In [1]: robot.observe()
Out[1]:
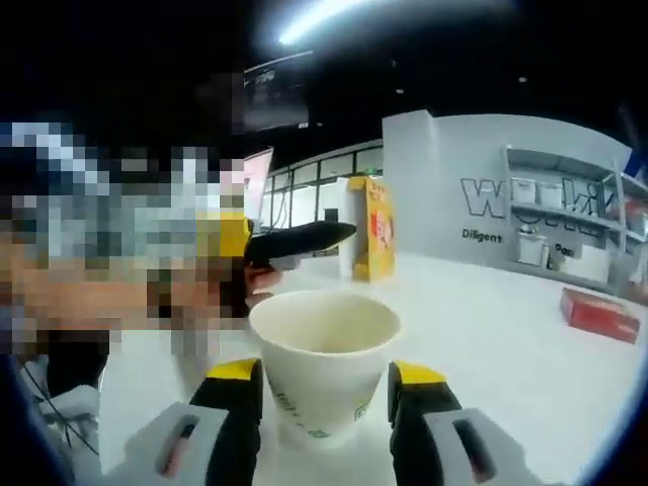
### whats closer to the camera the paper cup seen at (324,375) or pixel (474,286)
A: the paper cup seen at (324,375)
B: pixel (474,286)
A

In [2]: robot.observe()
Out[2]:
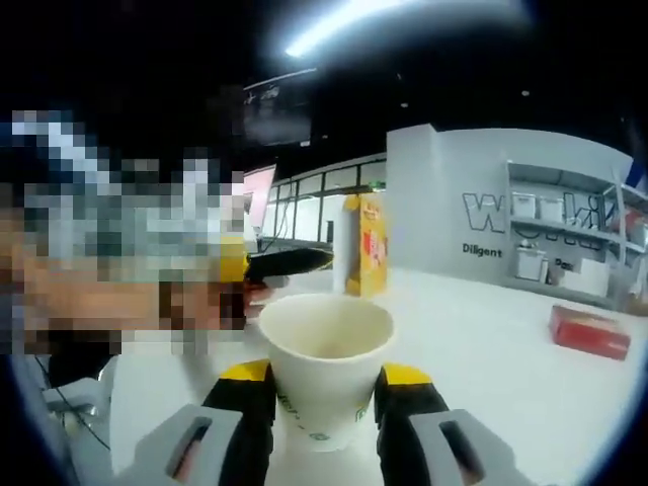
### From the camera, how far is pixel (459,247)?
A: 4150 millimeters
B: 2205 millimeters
B

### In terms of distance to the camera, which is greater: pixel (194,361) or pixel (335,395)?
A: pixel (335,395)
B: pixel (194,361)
B

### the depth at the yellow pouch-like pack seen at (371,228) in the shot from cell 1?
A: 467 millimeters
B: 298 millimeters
A

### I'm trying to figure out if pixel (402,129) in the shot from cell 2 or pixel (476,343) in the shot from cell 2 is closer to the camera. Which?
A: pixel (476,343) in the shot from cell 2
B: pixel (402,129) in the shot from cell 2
A

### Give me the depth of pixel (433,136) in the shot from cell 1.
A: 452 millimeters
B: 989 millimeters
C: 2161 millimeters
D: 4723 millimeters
C

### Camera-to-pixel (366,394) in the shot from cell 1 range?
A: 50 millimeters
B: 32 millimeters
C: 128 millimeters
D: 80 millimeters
D

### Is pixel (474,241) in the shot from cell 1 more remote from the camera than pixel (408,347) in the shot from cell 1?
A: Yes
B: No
A

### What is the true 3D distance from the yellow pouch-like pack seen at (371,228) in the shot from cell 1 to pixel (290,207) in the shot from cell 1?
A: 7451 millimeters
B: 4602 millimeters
B

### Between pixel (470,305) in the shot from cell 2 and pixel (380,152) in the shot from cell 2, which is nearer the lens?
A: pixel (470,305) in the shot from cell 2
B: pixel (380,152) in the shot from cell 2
A

